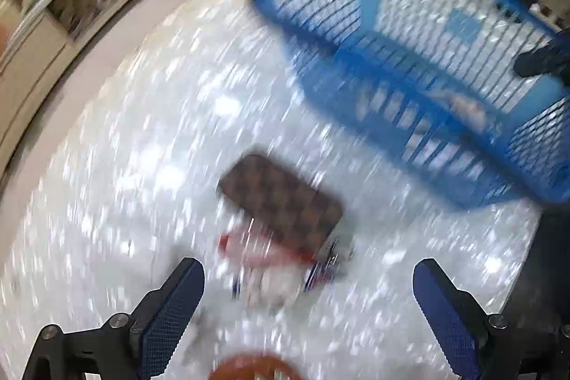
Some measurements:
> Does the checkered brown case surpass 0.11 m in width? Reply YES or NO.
NO
